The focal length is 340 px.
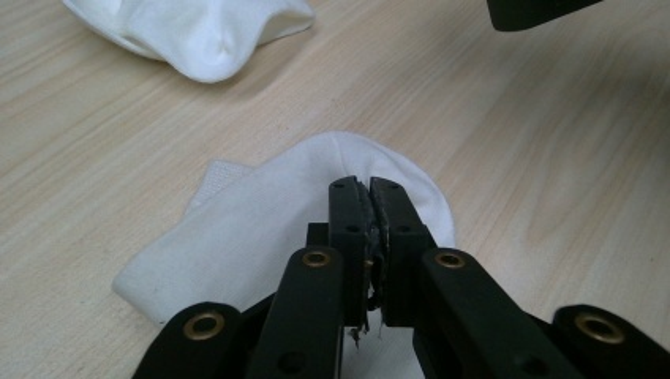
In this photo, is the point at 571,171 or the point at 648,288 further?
the point at 571,171

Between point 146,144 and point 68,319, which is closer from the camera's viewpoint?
point 68,319

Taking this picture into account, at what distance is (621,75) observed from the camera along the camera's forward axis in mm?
179

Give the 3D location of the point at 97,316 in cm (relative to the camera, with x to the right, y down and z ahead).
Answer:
(-7.4, 3.9, 10.6)

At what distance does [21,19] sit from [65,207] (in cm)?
10.5

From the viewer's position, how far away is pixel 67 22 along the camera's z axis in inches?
6.29

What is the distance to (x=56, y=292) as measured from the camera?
4.24 inches

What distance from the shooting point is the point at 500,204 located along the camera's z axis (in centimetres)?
13.7

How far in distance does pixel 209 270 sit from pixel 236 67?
90 mm

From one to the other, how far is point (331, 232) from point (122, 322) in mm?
79

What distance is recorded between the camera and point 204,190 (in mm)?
128

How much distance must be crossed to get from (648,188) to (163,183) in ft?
0.658

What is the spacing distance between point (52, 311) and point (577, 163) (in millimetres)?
205

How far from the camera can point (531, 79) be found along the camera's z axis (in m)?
0.171

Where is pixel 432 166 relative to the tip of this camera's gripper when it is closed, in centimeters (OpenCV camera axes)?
(3.1, -1.7, 2.9)

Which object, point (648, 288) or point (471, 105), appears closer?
point (648, 288)

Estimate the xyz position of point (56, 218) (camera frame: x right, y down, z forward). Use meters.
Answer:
(-0.097, 0.010, 0.118)

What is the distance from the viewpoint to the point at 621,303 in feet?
0.404

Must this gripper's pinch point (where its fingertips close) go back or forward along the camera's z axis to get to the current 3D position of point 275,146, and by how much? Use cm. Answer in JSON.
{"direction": "forward", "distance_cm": 2.6}

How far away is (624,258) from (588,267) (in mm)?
17

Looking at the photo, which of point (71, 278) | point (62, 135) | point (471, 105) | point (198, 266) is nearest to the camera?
point (198, 266)

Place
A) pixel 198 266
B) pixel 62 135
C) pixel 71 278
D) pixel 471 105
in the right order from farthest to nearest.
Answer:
1. pixel 471 105
2. pixel 62 135
3. pixel 71 278
4. pixel 198 266

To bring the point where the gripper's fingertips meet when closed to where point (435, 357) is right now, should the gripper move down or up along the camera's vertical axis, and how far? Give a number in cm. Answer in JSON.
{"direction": "down", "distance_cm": 2.4}

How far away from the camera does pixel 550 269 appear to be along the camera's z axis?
126 millimetres

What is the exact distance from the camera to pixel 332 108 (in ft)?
0.495

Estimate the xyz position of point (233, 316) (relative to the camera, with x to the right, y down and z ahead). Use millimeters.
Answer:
(-18, 22, 60)

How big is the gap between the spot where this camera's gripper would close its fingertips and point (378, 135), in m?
0.046
